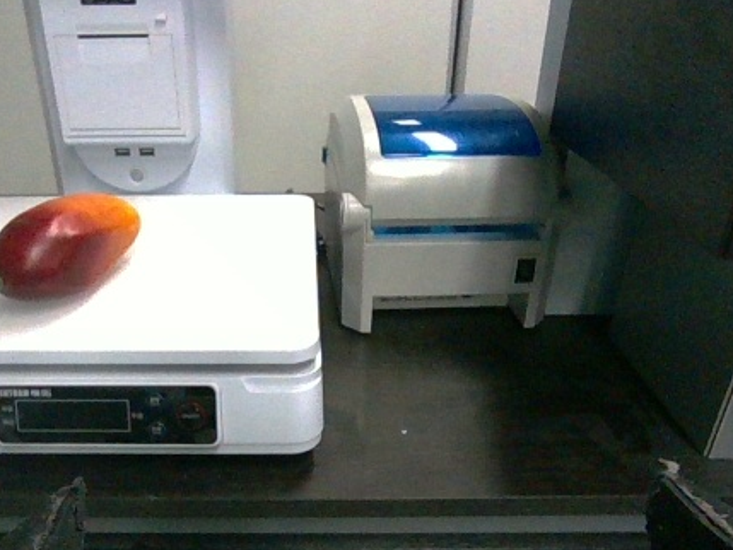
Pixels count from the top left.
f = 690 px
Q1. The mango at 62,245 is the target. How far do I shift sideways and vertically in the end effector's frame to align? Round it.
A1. You'd move 16 centimetres left and 8 centimetres down.

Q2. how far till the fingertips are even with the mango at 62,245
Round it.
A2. That'd be 32 centimetres.

